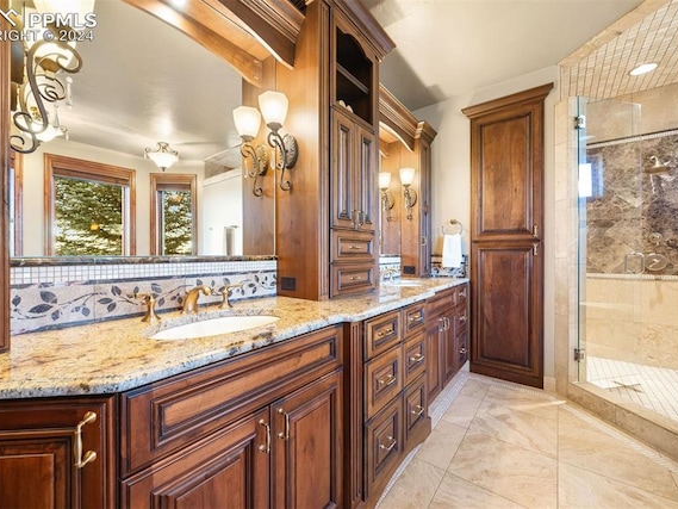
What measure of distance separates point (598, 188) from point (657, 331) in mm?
1328

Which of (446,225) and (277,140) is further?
(446,225)

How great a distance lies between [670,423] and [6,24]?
3.26 meters

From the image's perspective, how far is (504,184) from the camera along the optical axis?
2765 millimetres

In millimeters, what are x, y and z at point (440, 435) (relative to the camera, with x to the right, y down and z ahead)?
(611, 1101, 1917)

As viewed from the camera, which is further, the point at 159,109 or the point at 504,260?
the point at 504,260

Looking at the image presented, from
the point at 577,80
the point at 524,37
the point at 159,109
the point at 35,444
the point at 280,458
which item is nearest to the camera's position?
the point at 35,444

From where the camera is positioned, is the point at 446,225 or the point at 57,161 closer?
the point at 57,161

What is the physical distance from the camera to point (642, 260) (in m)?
2.81

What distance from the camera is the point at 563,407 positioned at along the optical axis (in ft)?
7.65

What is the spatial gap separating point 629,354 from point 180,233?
3.73 meters

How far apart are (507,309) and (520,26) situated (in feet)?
6.98

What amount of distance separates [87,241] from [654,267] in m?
3.95

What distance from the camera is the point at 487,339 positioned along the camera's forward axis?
2.84m

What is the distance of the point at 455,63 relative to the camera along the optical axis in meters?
2.56

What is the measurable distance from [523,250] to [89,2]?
301 centimetres

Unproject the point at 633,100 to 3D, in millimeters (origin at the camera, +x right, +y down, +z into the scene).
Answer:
(2644, -1386, 2899)

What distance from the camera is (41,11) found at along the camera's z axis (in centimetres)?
93

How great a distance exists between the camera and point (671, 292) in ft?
8.71

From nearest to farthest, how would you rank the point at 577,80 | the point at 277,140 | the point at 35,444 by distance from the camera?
the point at 35,444 → the point at 277,140 → the point at 577,80

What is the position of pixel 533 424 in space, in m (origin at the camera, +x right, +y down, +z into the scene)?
(1.26, 1.11, 2.07)

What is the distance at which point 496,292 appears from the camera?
2.81m

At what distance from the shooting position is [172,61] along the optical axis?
1.30m
